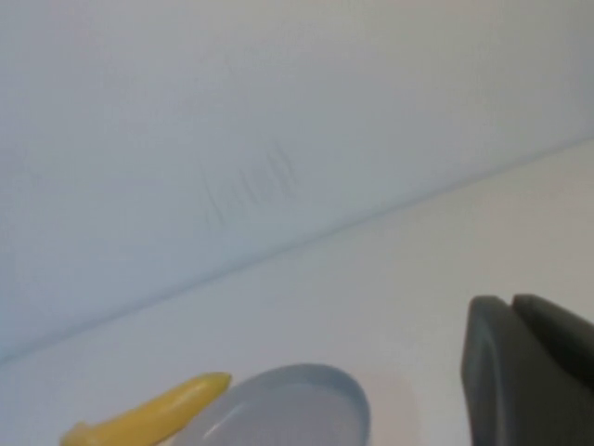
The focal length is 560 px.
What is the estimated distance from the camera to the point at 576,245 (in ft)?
1.76

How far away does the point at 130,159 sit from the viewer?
0.72 metres

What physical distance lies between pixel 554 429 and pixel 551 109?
30.94 inches

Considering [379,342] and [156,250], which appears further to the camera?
[156,250]

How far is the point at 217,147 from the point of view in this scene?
729 mm

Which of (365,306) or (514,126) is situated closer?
(365,306)

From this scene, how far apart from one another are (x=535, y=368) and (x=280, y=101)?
660 millimetres

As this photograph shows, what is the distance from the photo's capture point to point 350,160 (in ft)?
2.49

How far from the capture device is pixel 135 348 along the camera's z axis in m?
0.69

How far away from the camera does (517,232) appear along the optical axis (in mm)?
599

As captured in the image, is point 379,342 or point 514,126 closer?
point 379,342

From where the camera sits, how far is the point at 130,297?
801mm

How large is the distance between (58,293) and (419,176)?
528mm

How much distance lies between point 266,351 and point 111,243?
0.32 meters

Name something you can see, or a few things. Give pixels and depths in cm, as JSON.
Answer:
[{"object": "banana", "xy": [153, 414], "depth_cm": 49.7}, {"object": "grey-blue plate", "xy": [278, 409], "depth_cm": 47.2}]

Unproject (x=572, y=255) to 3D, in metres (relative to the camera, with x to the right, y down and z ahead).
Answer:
(0.255, 0.018, 0.524)

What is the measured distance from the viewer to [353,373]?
484 mm

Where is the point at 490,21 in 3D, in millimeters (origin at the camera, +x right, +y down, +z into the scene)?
(244, -266, 709)
